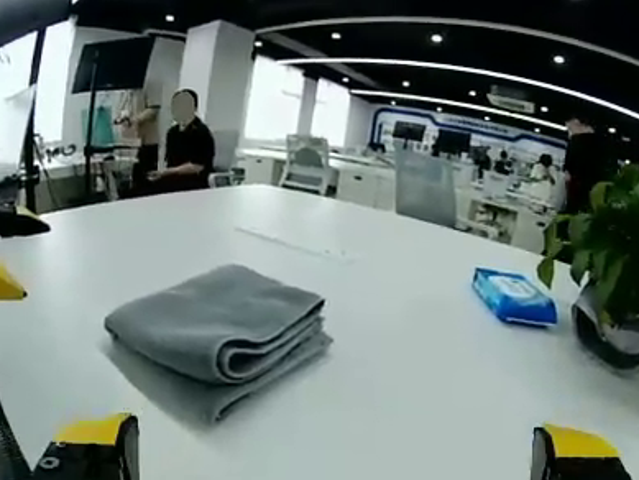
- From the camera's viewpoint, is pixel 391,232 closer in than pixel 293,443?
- No
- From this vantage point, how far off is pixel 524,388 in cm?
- Depth: 30.5 cm.
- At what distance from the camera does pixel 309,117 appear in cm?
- Depth: 530.6 cm.
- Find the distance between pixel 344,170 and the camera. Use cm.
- 282.6 cm from the camera.
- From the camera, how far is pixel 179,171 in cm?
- The camera is 212.3 cm from pixel 179,171.
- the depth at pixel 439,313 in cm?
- Looks like 47.3 cm.
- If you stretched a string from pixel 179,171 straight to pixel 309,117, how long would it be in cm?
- Just about 359.9 cm.
